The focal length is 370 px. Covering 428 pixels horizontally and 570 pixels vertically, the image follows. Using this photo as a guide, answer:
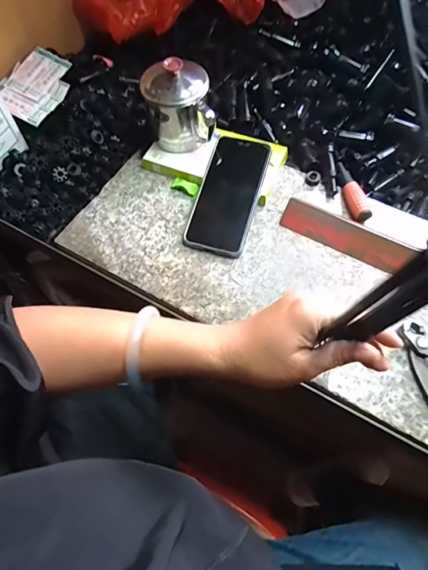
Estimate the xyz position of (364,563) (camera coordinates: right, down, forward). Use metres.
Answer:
(0.176, 0.325, 0.428)

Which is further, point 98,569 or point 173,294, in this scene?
point 173,294

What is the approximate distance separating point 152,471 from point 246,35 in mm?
653

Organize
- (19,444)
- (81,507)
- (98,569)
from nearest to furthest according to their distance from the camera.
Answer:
(98,569), (81,507), (19,444)

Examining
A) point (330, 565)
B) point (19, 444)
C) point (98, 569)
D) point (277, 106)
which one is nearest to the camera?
point (98, 569)

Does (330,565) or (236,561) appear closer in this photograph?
(236,561)

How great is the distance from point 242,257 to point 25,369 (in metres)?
0.265

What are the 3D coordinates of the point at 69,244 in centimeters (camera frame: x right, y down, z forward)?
(-18.5, -5.2, 46.8)

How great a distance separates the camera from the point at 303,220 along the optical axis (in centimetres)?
46.3

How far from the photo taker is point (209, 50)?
2.067ft

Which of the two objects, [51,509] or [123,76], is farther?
[123,76]

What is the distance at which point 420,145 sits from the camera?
0.484 metres

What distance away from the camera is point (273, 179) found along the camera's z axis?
0.502m

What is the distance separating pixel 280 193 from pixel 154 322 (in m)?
0.283

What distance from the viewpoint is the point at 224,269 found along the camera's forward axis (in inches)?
17.31

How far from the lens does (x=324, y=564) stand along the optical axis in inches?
17.43

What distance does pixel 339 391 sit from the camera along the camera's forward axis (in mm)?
374

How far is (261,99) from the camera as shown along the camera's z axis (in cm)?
53.4

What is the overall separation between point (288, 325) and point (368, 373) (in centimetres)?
16.9

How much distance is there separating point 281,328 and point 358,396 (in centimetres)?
16.7

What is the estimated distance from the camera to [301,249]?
1.486 ft

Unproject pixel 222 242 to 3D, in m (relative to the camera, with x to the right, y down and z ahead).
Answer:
(0.010, -0.051, 0.441)

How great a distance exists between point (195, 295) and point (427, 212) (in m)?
0.324
